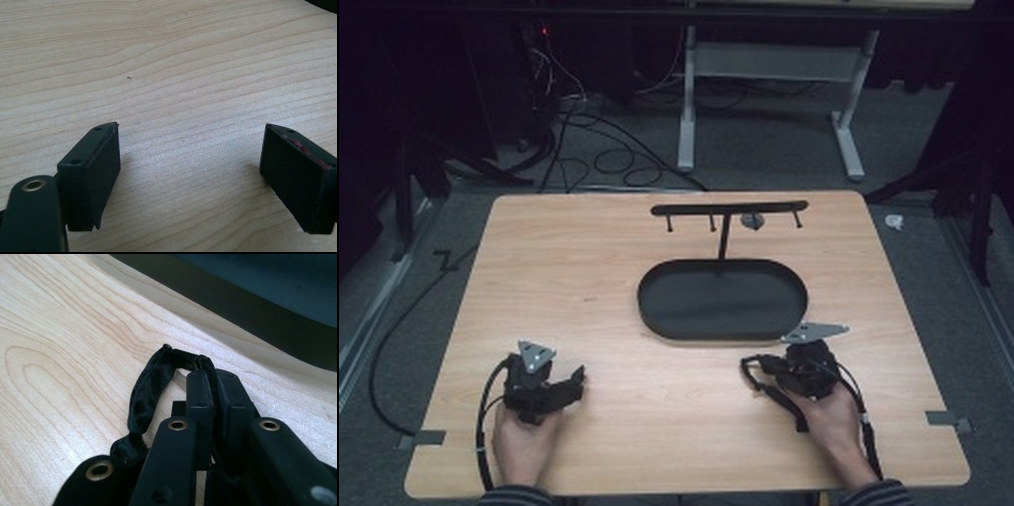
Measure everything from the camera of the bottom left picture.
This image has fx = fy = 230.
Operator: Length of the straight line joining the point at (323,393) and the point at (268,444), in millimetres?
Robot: 68
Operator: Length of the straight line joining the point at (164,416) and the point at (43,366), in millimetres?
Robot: 89
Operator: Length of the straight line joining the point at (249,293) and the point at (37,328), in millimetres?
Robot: 135
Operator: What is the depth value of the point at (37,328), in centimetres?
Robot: 16.1
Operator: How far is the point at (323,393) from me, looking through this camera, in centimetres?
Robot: 10.6
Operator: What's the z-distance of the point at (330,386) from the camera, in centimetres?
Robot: 10.7
